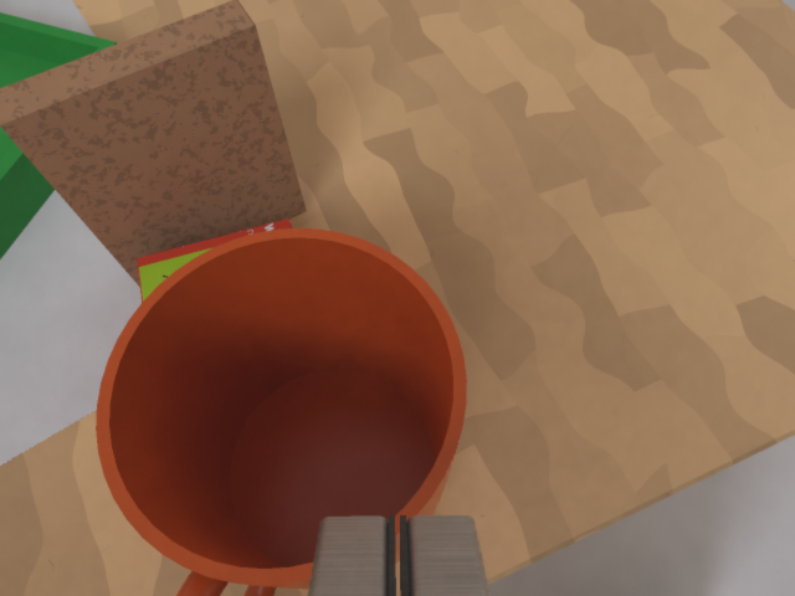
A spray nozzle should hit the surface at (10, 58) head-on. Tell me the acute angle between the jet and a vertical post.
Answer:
1 degree
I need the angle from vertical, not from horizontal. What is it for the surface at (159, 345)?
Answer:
0 degrees
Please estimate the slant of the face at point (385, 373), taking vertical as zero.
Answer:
2 degrees
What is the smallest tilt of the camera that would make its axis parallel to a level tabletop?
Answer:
63 degrees
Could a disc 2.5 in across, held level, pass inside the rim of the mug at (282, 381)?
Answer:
yes
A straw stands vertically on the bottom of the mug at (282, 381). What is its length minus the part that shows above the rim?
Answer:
4.3 in
